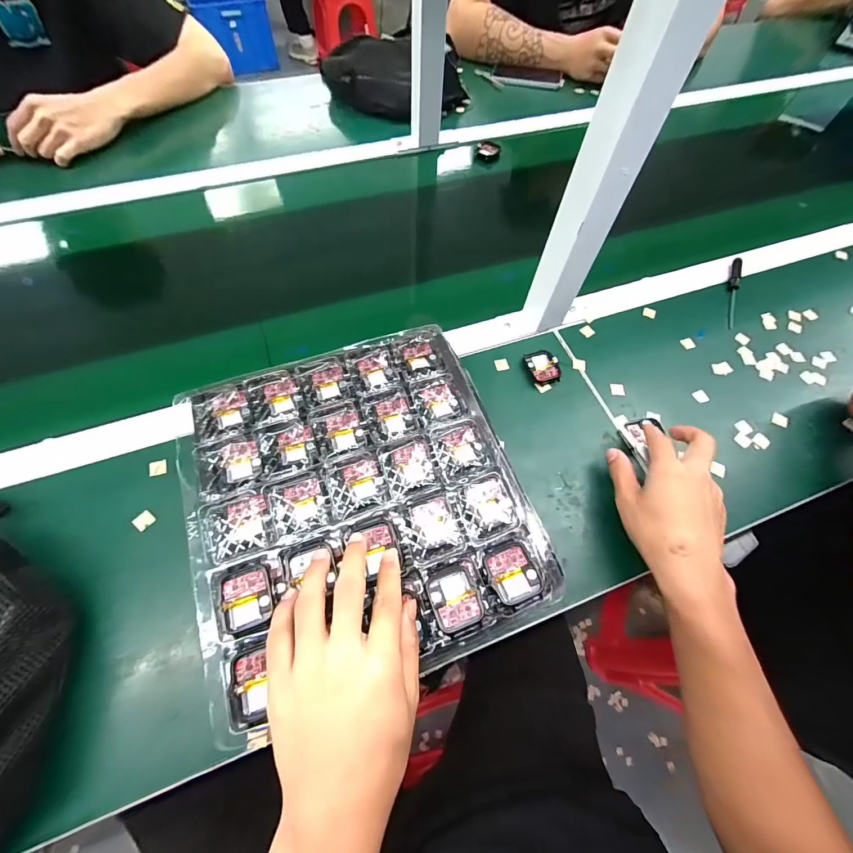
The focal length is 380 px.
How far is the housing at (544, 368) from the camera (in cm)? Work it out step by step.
Edges: (537, 351), (547, 384)
Physical size across the view ≈ 4.3 cm
Size in pixels = sqrt((547 - 537)^2 + (384 - 351)^2) = 34 px
Distance from the camera = focal length * physical size / size in pixels = 380 * 4.3 / 34 = 48.1 cm
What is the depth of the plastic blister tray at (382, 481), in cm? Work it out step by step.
Edges: (210, 721), (562, 568)
Physical size across the view ≈ 33.5 cm
Size in pixels = sqrt((562 - 210)^2 + (721 - 568)^2) = 384 px
Distance from the camera = focal length * physical size / size in pixels = 380 * 33.5 / 384 = 33.2 cm
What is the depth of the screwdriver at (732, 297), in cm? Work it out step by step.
Edges: (739, 257), (727, 328)
Physical size across the view ≈ 10.3 cm
Size in pixels = sqrt((739 - 727)^2 + (328 - 257)^2) = 72 px
Distance from the camera = focal length * physical size / size in pixels = 380 * 10.3 / 72 = 54.4 cm
